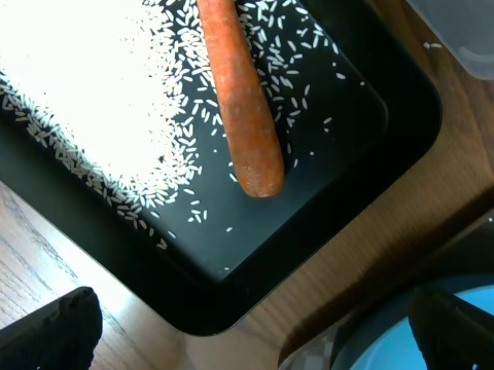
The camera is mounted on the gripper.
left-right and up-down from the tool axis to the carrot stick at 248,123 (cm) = left by 0.2, up by 2.3
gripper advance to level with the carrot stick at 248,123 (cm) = 10.5
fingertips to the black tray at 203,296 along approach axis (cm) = 9.4
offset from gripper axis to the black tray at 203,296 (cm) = left by 3.2, down by 8.9
